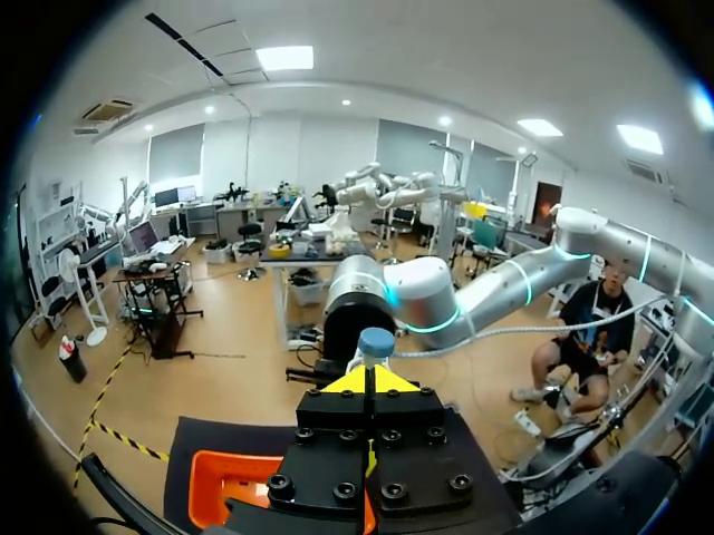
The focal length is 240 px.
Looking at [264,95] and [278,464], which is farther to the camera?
[264,95]

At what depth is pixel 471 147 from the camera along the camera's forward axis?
4.81 metres

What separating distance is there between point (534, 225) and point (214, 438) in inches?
255.49

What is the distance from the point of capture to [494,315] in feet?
1.28

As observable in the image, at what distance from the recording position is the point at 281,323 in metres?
1.55

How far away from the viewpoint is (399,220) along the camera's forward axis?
3.59m

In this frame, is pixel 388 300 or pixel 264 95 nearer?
pixel 388 300

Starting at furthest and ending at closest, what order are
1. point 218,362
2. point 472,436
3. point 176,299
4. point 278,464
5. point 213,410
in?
1. point 176,299
2. point 218,362
3. point 213,410
4. point 472,436
5. point 278,464

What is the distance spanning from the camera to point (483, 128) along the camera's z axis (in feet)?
11.08

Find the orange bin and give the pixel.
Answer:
(223,490)

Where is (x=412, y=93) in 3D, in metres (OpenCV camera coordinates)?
(0.622, -2.640, 2.553)

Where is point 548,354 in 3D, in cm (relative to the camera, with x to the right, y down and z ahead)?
(110.1, 46.6, 108.7)

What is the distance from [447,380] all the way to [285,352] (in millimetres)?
1225

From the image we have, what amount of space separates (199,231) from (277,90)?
10.445 ft

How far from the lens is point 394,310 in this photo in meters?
0.39

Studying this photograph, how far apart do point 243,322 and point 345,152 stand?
383.7cm

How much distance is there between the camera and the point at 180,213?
3522mm

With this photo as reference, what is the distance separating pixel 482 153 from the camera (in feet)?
16.14
